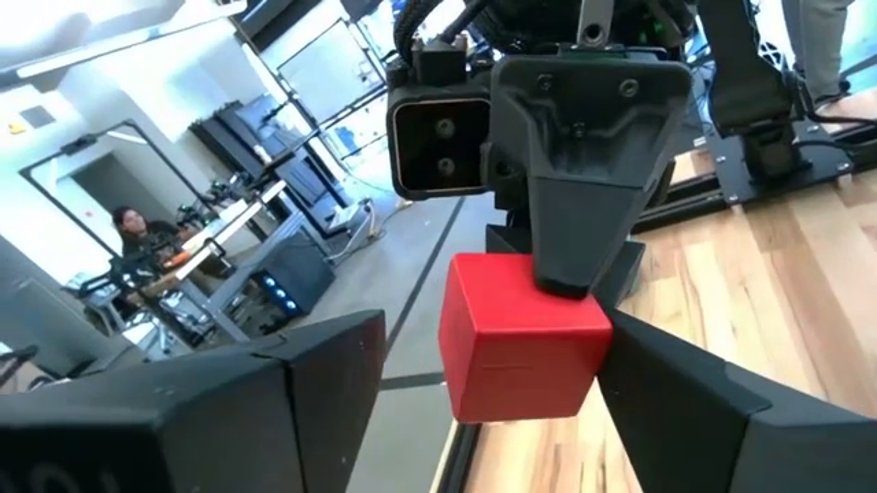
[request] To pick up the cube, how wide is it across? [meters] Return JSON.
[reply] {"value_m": 0.041}
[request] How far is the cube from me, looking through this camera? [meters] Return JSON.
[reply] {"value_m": 0.090}
